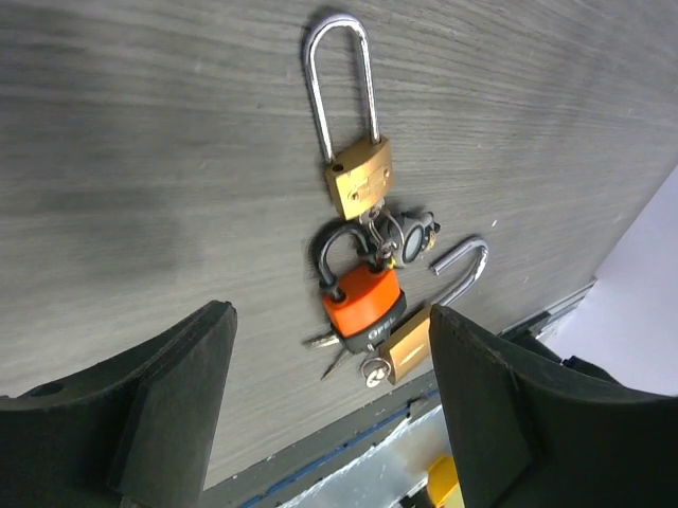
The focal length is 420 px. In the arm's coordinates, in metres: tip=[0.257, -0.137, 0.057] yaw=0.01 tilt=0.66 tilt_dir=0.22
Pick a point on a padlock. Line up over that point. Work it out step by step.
Padlock: pixel (358, 175)
Going straight down, the gripper lands at: (265, 241)
Error right in the image: about 0.038 m
Error up in the image: about 0.025 m
Image right, in the arm's axes = (cos(yaw), sin(yaw)) = (cos(0.01), sin(0.01)) = (1.000, 0.010)
Image up, in the arm's axes = (-sin(yaw), cos(yaw)) = (-0.010, 1.000)
Move = error right * image right + error up * image up = 0.038 * (1.000, 0.010) + 0.025 * (-0.010, 1.000) = (0.038, 0.025) m
Goal = tip + move = (0.257, -0.137) + (0.038, 0.025) = (0.295, -0.112) m
Length of the move = sqrt(0.038^2 + 0.025^2) = 0.045 m
Lined up before the move (within 0.02 m)? 0.045 >= 0.02, so no
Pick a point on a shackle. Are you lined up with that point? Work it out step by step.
Shackle: pixel (342, 20)
Going straight down, the gripper lands at: (265, 241)
Error right in the image: about 0.034 m
Error up in the image: about 0.080 m
Image right, in the arm's axes = (cos(yaw), sin(yaw)) = (cos(0.01), sin(0.01)) = (1.000, 0.010)
Image up, in the arm's axes = (-sin(yaw), cos(yaw)) = (-0.010, 1.000)
Move = error right * image right + error up * image up = 0.034 * (1.000, 0.010) + 0.080 * (-0.010, 1.000) = (0.033, 0.080) m
Goal = tip + move = (0.257, -0.137) + (0.033, 0.080) = (0.290, -0.057) m
Length of the move = sqrt(0.033^2 + 0.080^2) = 0.087 m
Lined up (within 0.02 m)? 0.087 >= 0.02, so no
